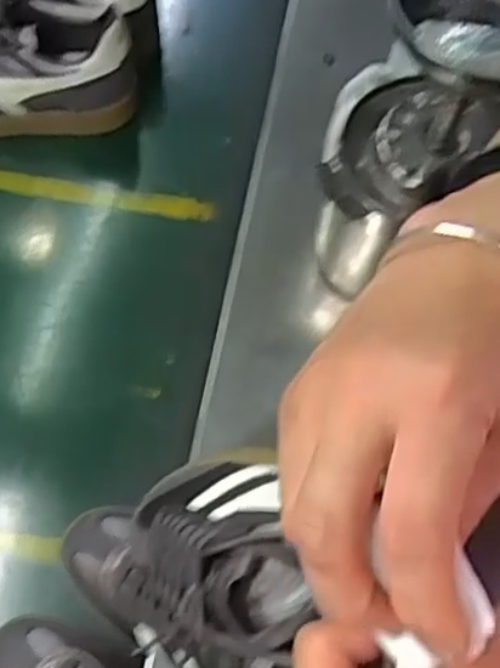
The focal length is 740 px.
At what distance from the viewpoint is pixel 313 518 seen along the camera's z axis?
8.24 inches

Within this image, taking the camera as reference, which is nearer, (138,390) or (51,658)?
(51,658)

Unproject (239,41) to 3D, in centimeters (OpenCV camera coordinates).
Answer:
(-2.3, -33.7, 99.0)

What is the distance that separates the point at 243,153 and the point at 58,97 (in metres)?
0.245

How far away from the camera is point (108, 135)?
0.824 metres

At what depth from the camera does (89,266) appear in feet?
2.334

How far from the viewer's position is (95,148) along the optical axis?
83.2 centimetres

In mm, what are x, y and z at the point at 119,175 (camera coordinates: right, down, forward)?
(-150, -170, 863)

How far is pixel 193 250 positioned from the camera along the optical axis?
2.376 ft

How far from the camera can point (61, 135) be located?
31.77 inches

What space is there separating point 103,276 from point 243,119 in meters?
0.349

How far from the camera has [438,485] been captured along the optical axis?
0.209m

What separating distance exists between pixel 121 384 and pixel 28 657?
273 mm

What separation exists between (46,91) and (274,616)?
2.032 ft

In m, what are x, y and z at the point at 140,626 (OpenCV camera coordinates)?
(-0.073, 0.196, 0.469)

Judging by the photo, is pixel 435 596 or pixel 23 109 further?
pixel 23 109

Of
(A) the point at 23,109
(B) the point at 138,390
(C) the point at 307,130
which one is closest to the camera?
(B) the point at 138,390

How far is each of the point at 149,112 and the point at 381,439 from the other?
2.400 ft

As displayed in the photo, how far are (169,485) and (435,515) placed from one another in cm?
25.2

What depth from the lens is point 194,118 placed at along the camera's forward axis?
0.931 m

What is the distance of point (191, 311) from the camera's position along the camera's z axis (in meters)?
0.680

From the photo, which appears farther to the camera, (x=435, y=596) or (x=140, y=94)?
(x=140, y=94)

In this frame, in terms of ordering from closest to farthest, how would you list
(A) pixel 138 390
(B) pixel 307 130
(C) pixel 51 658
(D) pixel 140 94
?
1. (C) pixel 51 658
2. (A) pixel 138 390
3. (D) pixel 140 94
4. (B) pixel 307 130
